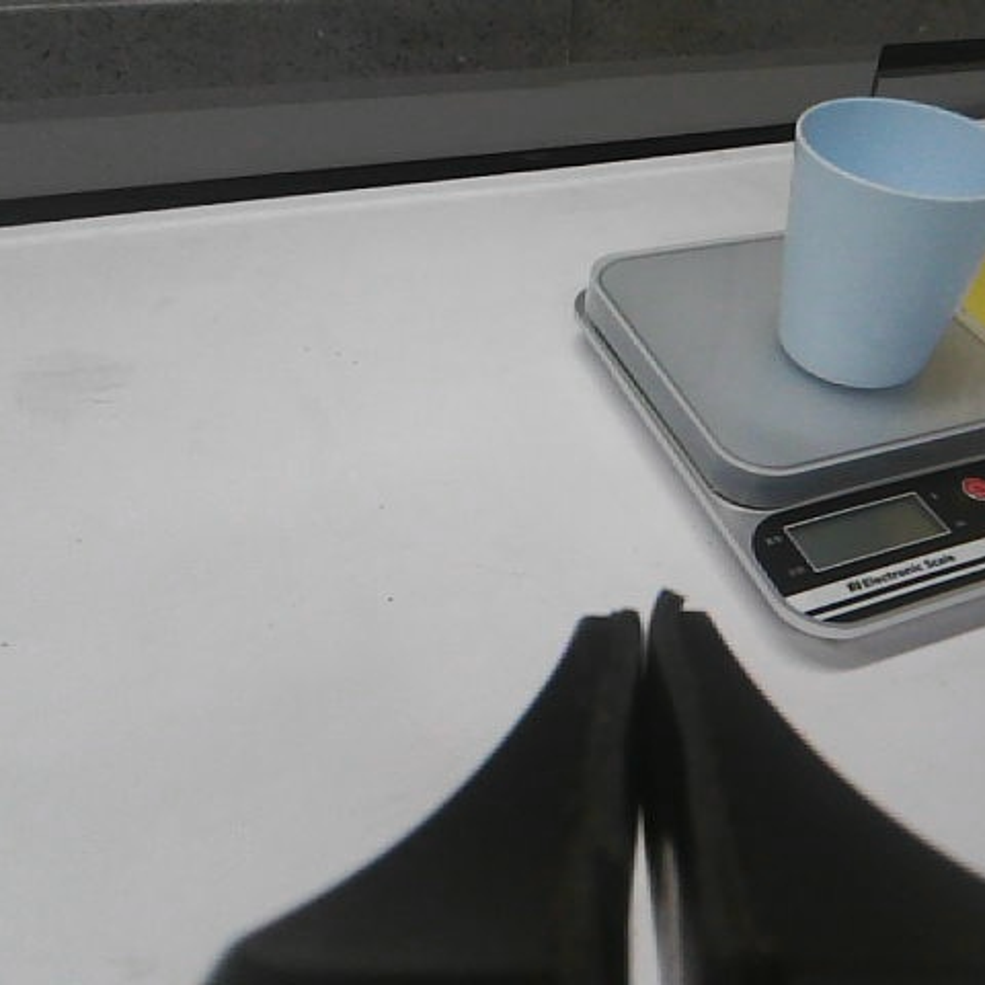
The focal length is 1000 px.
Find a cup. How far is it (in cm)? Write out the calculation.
Position in the image: (883, 292)
Edges: (887, 386), (916, 104)
Span in the image = √((916 − 887)² + (386 − 104)²) = 283 px
Actual span ≈ 10.0 cm
Depth = focal length × actual span ÷ span in the image = 1000 × 10.0 ÷ 283 = 35.3 cm
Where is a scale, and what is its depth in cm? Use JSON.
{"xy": [875, 507], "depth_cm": 34.7}
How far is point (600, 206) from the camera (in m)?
0.540
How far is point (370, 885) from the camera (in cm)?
6.5
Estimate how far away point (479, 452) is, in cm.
38.1
